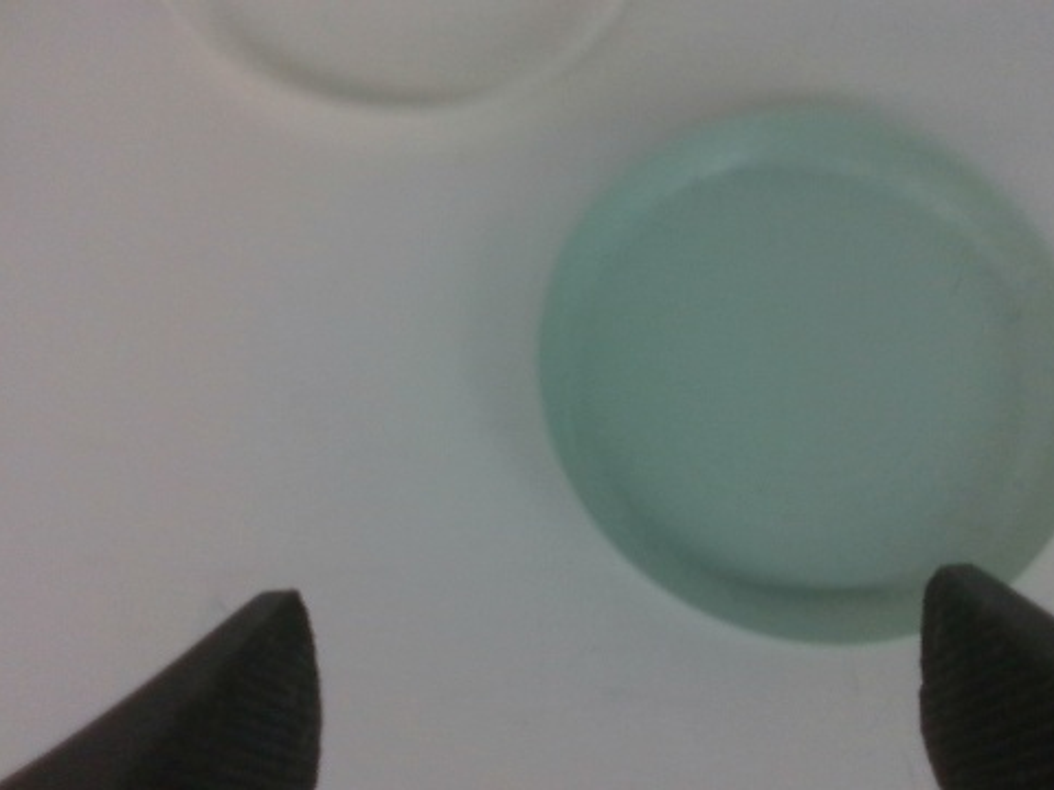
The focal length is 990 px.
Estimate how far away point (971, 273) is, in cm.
36.5
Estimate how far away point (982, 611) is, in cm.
10.2
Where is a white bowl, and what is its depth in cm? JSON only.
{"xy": [409, 44], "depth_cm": 37.5}
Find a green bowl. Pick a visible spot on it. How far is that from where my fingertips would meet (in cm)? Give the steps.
Where the fingertips would meet: at (627, 654), depth ≈ 11.9 cm
Green bowl: at (820, 396), depth ≈ 34.7 cm
Ahead = object depth − fingertip depth = 34.7 − 11.9 = 22.8 cm
Right of the fingertips ≈ 7.5 cm
Down from the fingertips ≈ -3.1 cm
Distance = √(ahead² + right² + down²) = √(22.8² + 7.5² + (-3.1)²) = 24.2 cm
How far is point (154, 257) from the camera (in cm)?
34.7
